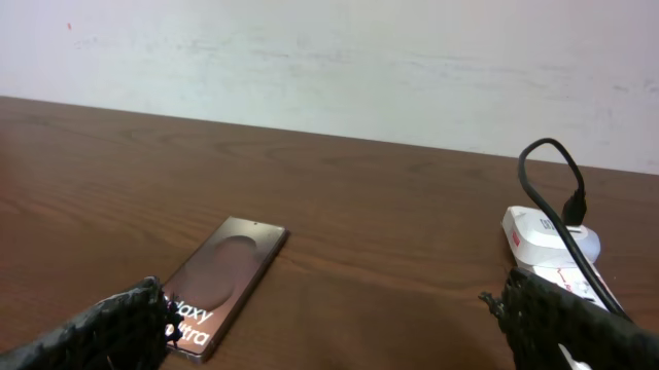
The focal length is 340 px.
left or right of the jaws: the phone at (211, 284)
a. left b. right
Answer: a. left
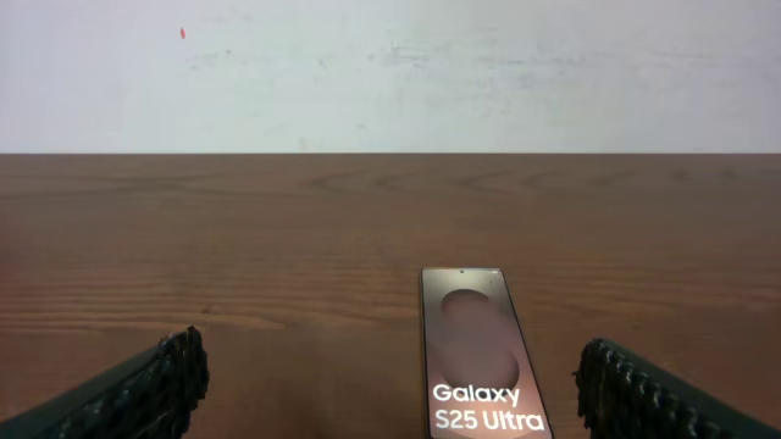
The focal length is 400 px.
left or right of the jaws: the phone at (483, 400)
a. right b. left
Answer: a. right
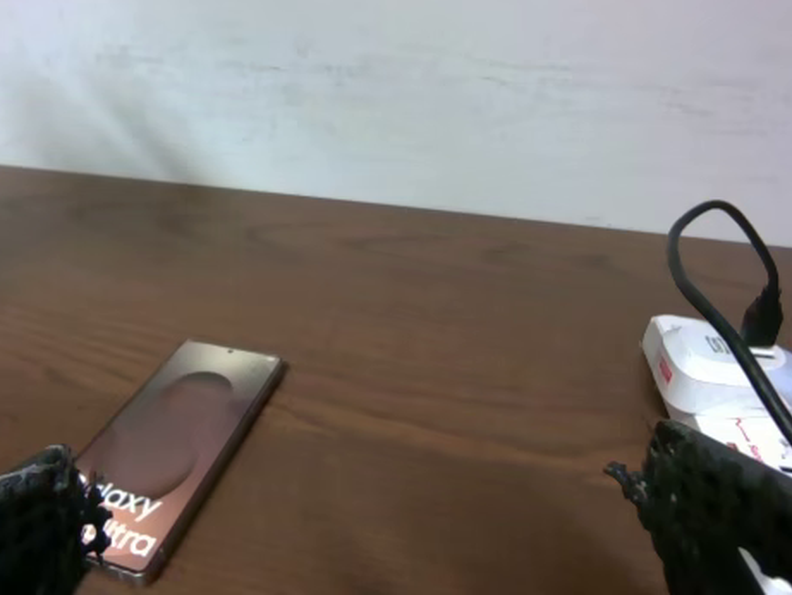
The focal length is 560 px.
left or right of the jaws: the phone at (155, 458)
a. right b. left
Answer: b. left
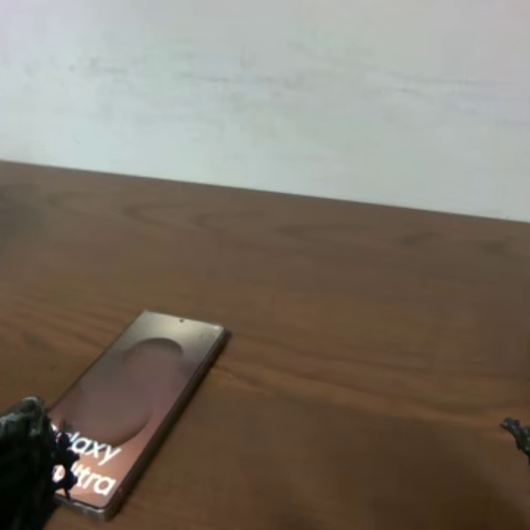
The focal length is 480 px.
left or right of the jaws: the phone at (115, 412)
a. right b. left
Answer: b. left
